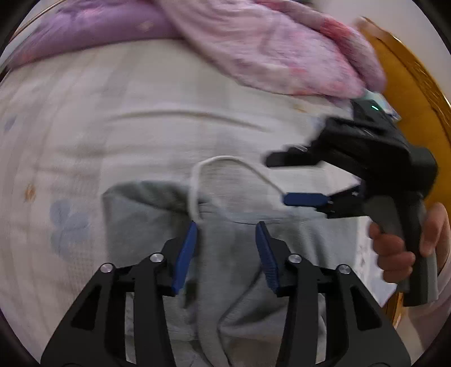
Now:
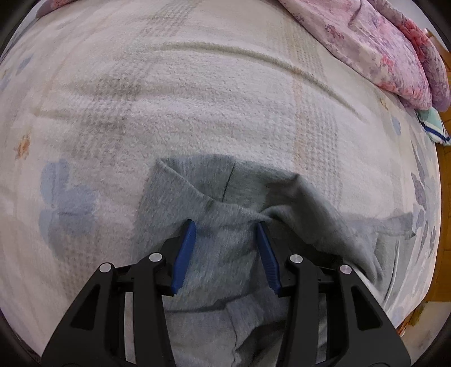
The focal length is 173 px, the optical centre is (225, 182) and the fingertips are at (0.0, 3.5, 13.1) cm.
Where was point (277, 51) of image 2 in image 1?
[189, 102]
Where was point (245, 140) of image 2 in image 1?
[165, 172]
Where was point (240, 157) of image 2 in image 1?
[164, 182]
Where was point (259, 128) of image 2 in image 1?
[174, 163]
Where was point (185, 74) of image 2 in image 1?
[128, 137]
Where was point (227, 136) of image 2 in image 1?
[154, 172]
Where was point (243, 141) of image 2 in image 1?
[164, 173]
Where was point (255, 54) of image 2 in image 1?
[172, 111]
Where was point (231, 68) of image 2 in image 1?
[156, 126]
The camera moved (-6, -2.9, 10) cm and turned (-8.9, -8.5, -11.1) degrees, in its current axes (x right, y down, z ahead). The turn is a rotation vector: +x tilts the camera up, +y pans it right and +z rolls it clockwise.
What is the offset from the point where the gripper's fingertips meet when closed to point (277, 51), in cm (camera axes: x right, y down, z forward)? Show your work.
Same point in image 1: (189, 102)
Lens distortion: too large to triangulate
Depth ≈ 17.3 cm
Right of the camera ≈ 6.9 cm
Down from the camera ≈ -17.2 cm
Offset = (right, down, depth) - fingertips = (6.9, -17.2, 17.3) - (0.0, 3.5, 13.1) = (6.9, -20.7, 4.2) cm
Is that point where the fingertips would close? no
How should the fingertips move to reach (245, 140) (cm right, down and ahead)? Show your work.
Same point in image 1: (165, 172)
Lens distortion: too large to triangulate
Depth ≈ 14.6 cm
Right of the camera = (x - centre x) · depth / focal length = (245 - 225) · 14.6 / 173 = 1.7 cm
Down from the camera = (y - centre y) · depth / focal length = (140 - 182) · 14.6 / 173 = -3.5 cm
Offset = (right, down, depth) - fingertips = (1.7, -3.5, 14.6) - (0.0, 3.5, 13.1) = (1.7, -7.0, 1.5) cm
Is that point where the fingertips would close? no
